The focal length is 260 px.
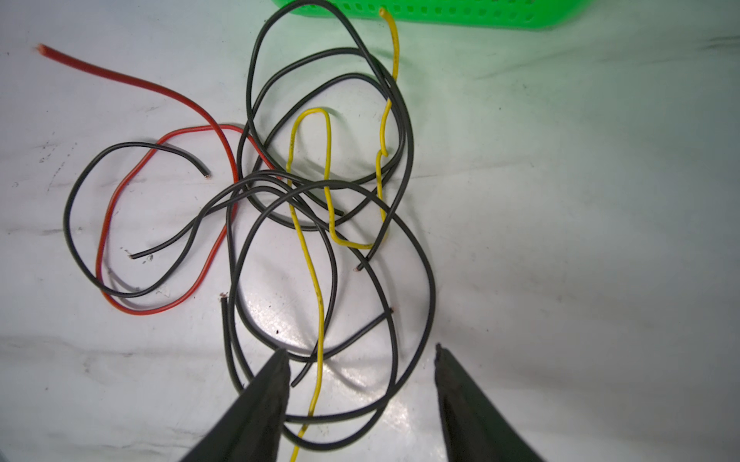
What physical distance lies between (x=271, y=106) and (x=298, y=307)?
12.5cm

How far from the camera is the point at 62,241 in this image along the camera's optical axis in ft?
0.684

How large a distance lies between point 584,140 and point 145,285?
28.9cm

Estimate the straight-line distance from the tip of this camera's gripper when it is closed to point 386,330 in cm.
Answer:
5.5

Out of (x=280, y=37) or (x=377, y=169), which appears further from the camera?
(x=280, y=37)

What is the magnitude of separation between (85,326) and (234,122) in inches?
7.30

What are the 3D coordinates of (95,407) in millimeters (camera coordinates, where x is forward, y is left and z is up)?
(189, 194, -127)

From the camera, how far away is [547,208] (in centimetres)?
13.5

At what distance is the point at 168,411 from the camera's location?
0.175 m

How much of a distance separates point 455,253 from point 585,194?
0.229 ft

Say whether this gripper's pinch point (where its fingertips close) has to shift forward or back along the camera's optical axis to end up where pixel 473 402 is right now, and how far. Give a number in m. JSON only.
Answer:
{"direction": "back", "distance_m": 0.026}

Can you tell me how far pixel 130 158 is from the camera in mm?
199

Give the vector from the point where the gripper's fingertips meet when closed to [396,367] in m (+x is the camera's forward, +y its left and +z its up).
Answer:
(0.048, -0.018, -0.024)

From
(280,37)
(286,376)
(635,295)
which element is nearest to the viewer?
(286,376)

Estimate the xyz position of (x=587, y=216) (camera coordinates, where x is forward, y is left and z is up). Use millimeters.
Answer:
(131, -115, 2)

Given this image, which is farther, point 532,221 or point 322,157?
point 322,157

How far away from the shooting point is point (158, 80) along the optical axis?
0.652ft

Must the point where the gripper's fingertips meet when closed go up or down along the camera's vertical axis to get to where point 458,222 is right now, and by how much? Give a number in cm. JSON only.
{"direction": "up", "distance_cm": 5.0}

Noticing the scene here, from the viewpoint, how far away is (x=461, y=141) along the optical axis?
14.7 cm

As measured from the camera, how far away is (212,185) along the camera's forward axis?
0.181 metres

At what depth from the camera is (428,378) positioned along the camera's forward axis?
0.141m

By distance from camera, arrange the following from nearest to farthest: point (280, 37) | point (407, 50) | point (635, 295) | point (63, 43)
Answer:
1. point (635, 295)
2. point (407, 50)
3. point (280, 37)
4. point (63, 43)

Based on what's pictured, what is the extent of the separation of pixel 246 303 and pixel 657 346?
0.219 meters

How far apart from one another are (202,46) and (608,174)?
270 mm

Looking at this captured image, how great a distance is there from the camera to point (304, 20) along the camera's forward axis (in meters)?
0.174

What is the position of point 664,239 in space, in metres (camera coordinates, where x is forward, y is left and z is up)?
(0.124, -0.145, -0.008)
